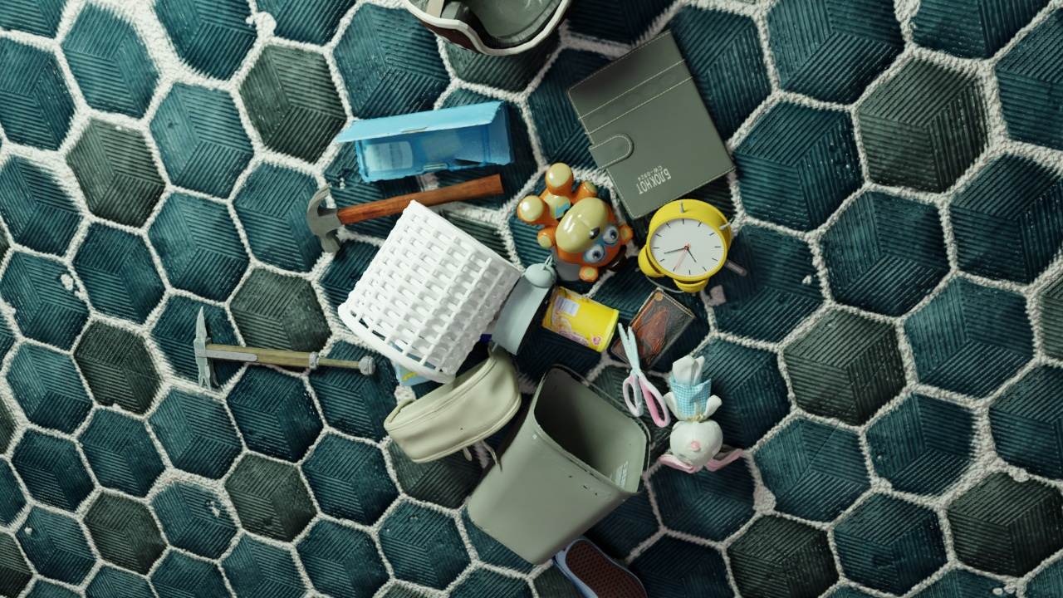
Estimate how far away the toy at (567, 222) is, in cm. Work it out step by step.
Edges: (545, 175), (620, 263)
True size parallel to the image plane ~ 16.3 cm
Size in the image = sqrt((620 - 545)**2 + (263 - 175)**2) = 116 px
Focal length ~ 760 px
Depth = focal length * true size / size in the image = 760 * 16.3 / 116 = 106.8 cm
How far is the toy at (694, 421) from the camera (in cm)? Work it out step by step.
Edges: (691, 355), (691, 473)
True size parallel to the image plane ~ 17.4 cm
Size in the image = 473 - 355 = 118 px
Depth = focal length * true size / size in the image = 760 * 17.4 / 118 = 112.1 cm
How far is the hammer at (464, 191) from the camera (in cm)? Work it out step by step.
Edges: (318, 238), (499, 174)
True size parallel to the image plane ~ 28.4 cm
Size in the image = sqrt((499 - 318)**2 + (238 - 174)**2) = 192 px
Depth = focal length * true size / size in the image = 760 * 28.4 / 192 = 112.4 cm
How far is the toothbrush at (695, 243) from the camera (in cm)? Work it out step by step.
Edges: (652, 235), (746, 274)
True size parallel to the image plane ~ 14.5 cm
Size in the image = sqrt((746 - 652)**2 + (274 - 235)**2) = 102 px
Depth = focal length * true size / size in the image = 760 * 14.5 / 102 = 108.0 cm
